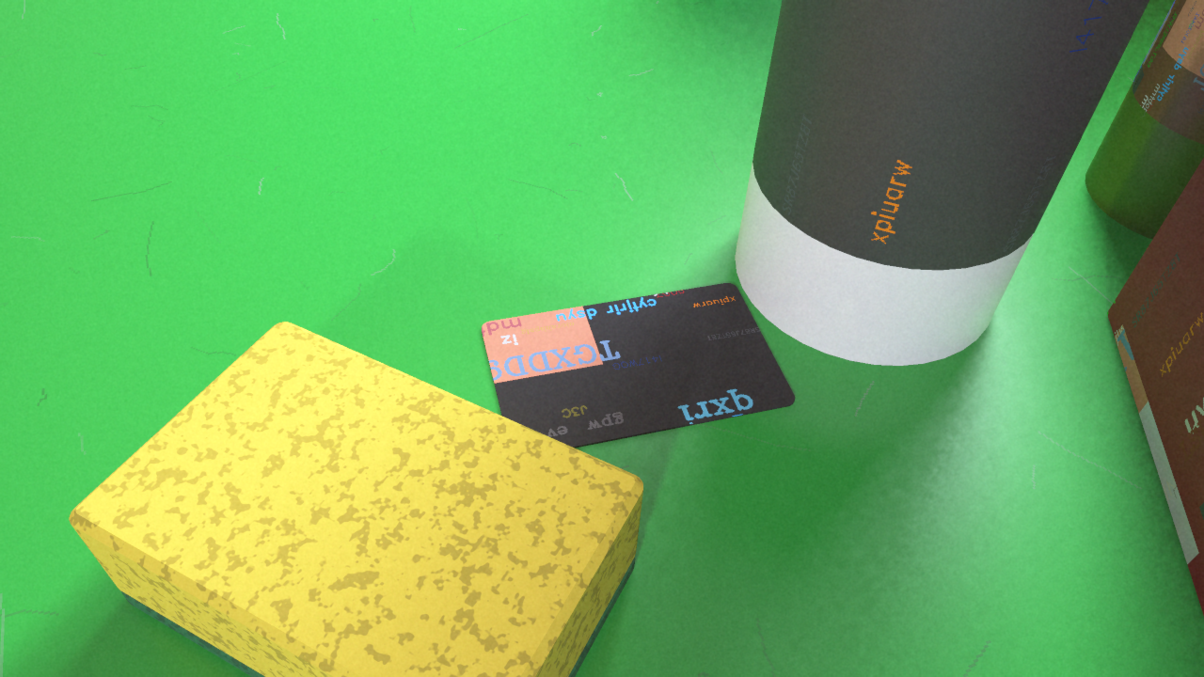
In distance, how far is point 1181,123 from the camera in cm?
29.9

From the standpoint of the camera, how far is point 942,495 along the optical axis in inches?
9.69

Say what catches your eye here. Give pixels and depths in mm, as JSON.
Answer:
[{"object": "sponge", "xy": [363, 525], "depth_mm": 190}]

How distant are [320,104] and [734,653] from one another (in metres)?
0.273

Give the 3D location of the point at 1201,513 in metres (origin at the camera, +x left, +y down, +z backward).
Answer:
(-0.153, 0.045, -0.230)

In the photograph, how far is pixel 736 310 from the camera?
29.2 cm

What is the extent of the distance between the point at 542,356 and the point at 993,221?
0.436ft

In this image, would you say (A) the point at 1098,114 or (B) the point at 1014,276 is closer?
(B) the point at 1014,276

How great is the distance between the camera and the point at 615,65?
397 mm

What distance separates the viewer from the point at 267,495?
0.639 ft

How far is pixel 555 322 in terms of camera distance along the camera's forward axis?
0.937 ft

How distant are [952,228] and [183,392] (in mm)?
221

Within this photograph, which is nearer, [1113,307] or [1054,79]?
[1054,79]

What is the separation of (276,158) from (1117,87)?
0.359 meters

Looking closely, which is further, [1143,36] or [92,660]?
[1143,36]

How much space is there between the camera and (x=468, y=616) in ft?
0.581

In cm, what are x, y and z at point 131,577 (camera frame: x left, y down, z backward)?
(10.3, 5.2, -19.6)

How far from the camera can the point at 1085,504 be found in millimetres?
246
